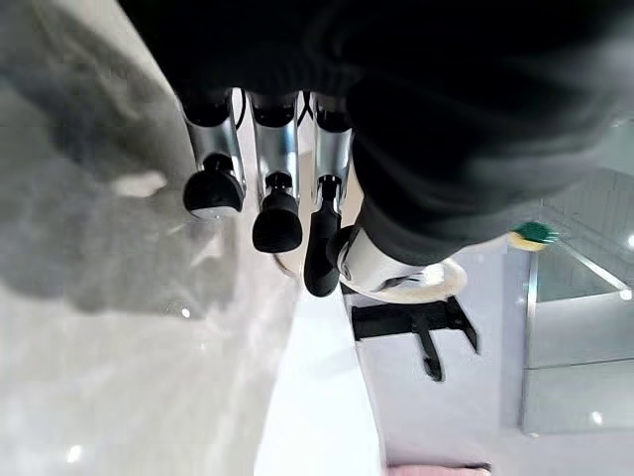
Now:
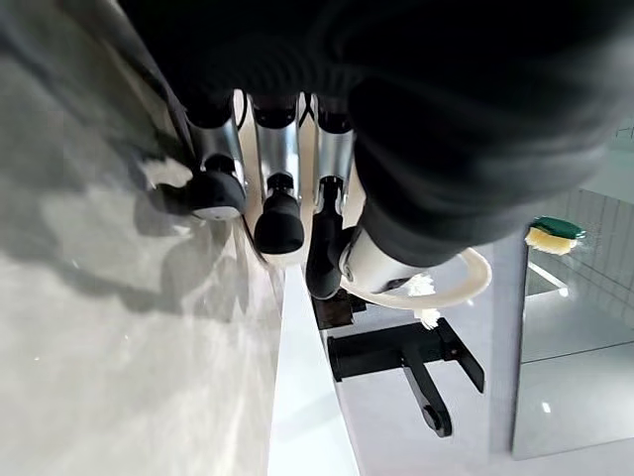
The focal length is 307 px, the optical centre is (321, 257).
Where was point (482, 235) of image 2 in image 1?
on the gripper
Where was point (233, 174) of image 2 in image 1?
on the gripper
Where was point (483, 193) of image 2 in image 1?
on the gripper
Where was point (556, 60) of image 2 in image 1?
on the gripper
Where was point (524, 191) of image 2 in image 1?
on the gripper
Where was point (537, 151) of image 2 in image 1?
on the gripper
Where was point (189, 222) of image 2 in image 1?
on the gripper
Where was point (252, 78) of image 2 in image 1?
on the gripper
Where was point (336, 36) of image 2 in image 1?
on the gripper
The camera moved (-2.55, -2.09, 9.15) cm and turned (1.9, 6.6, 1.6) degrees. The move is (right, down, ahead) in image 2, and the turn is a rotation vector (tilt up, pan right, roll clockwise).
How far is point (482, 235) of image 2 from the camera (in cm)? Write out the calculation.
In image 1: it moves with the camera, so can't triangulate
Estimated depth: about 6.7 cm
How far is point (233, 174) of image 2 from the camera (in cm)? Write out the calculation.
In image 1: it moves with the camera, so can't triangulate
Estimated depth: about 11.7 cm
